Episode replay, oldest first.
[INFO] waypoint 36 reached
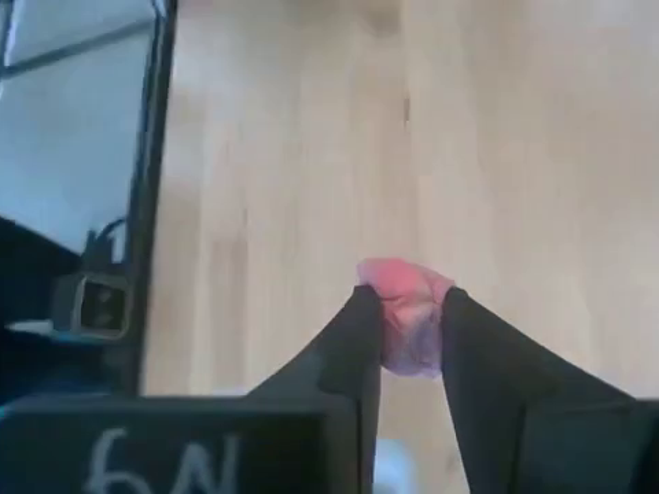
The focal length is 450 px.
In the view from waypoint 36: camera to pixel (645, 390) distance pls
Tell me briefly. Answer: Roughly 0.233 metres.
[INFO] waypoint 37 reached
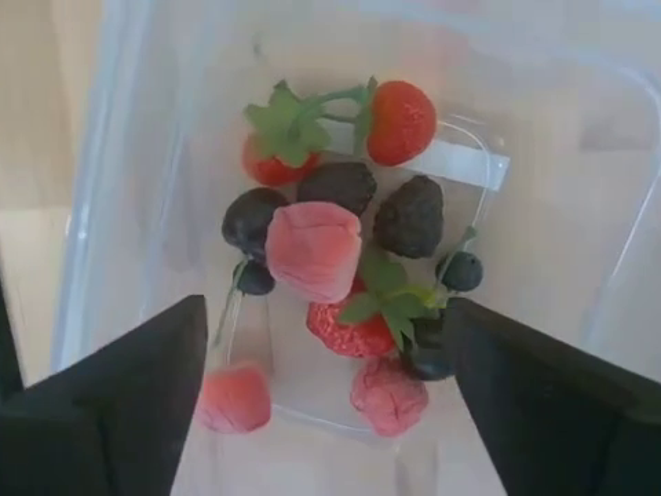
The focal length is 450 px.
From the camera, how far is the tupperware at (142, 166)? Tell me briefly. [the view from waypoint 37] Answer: The depth is 0.166 metres.
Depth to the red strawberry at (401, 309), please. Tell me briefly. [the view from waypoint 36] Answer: Its depth is about 0.108 metres.
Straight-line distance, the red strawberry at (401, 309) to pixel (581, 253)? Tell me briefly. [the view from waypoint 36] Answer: The distance is about 0.211 metres.
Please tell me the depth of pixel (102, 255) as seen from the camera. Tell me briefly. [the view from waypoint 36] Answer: Depth: 0.366 metres.
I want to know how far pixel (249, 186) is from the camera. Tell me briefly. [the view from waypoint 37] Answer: 0.164 metres from the camera.
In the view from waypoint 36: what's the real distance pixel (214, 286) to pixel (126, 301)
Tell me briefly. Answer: I'd say 0.072 metres.
